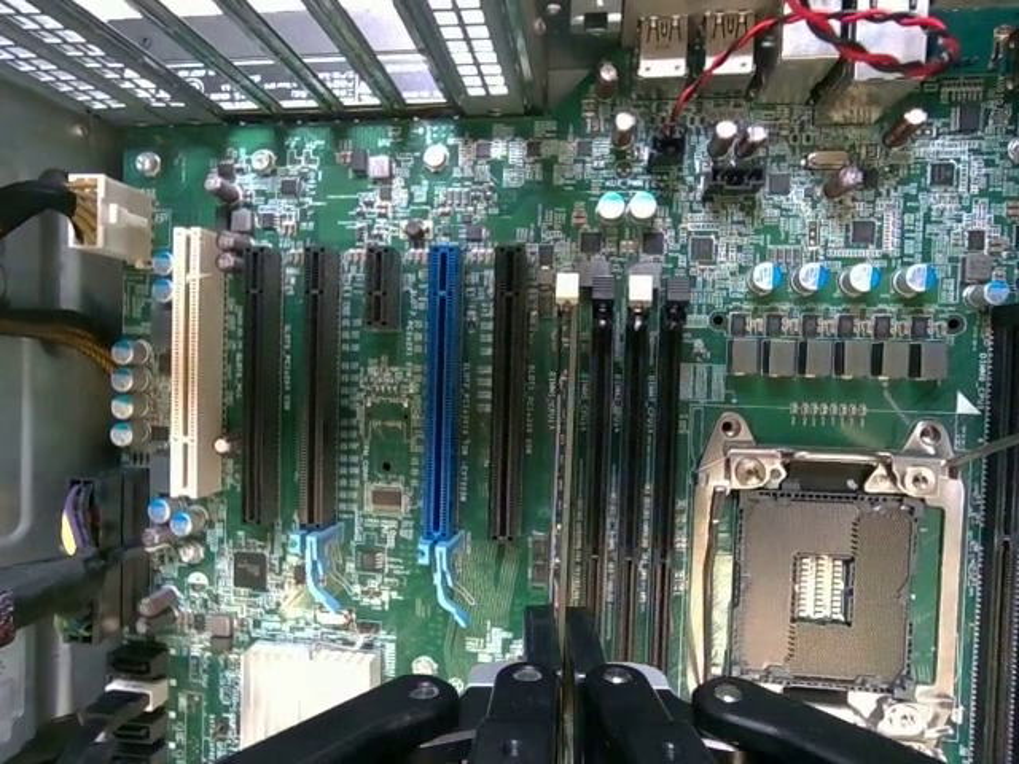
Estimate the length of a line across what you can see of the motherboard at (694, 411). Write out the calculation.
True size ≈ 26.6 cm
Edge pixels: (150, 412), (992, 411)
Size in pixels = √((992 − 150)² + (412 − 411)²) = 842 px
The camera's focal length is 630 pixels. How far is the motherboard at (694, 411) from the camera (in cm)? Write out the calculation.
Depth = focal length × true size / size in pixels = 630 × 26.6 / 842 = 19.9 cm
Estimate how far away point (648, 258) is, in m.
0.192
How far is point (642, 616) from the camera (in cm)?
19.3
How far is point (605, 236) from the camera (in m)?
0.194
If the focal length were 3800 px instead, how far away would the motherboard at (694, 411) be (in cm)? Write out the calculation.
Depth = focal length × true size / size in pixels = 3800 × 26.6 / 842 = 120.0 cm
